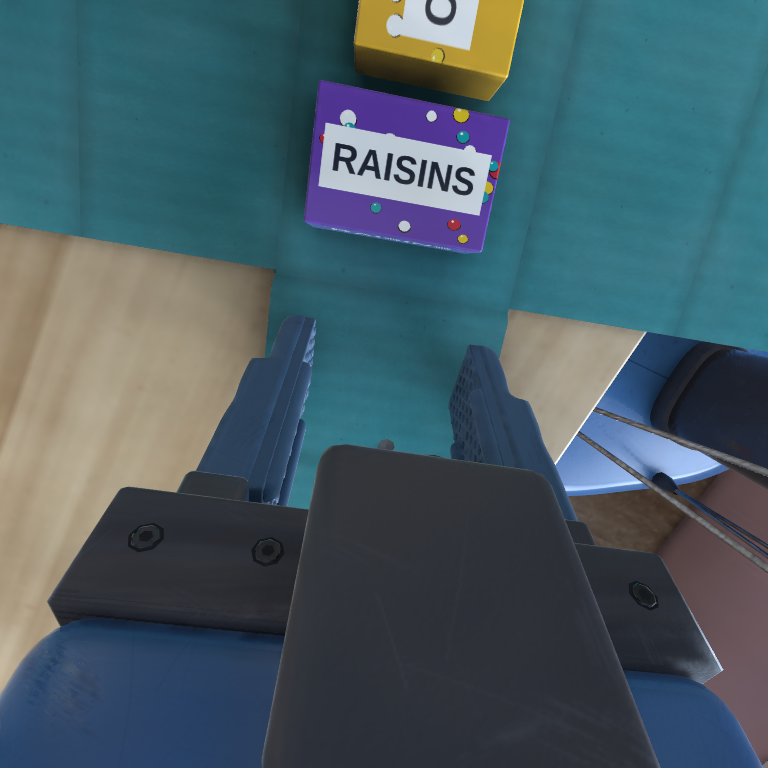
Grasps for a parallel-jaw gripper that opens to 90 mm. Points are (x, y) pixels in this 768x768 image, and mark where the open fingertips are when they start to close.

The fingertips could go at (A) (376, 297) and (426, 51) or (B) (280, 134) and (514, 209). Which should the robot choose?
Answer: B

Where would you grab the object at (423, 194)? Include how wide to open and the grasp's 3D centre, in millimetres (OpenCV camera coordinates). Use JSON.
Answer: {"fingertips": [[284, 160], [509, 204]], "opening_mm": 77, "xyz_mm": [5, -67, 145]}

